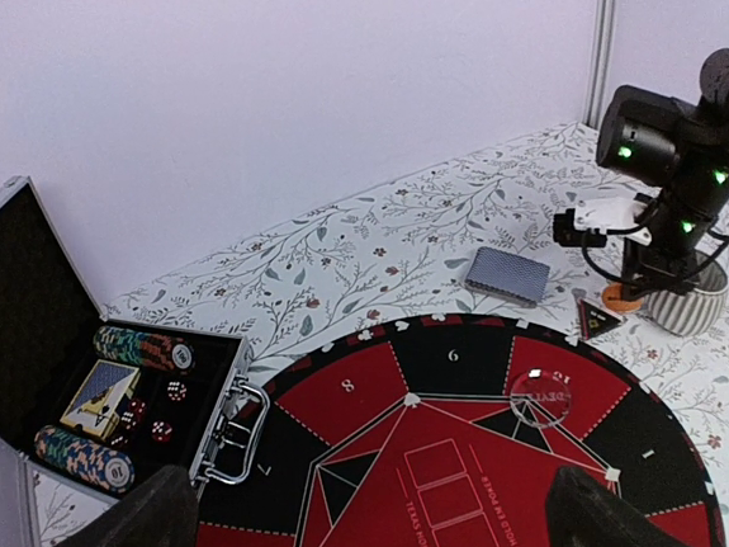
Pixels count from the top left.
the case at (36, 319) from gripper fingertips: 0.44 m
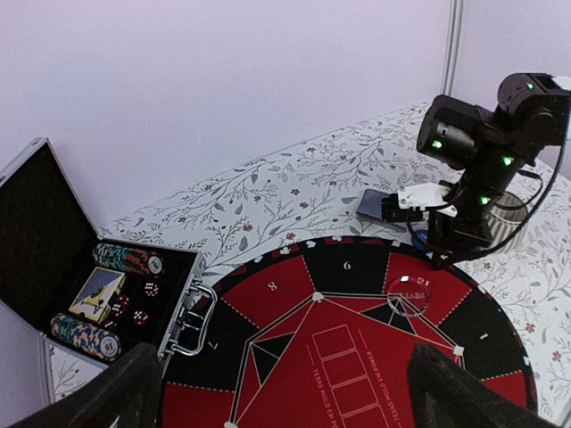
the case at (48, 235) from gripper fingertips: 0.43 m
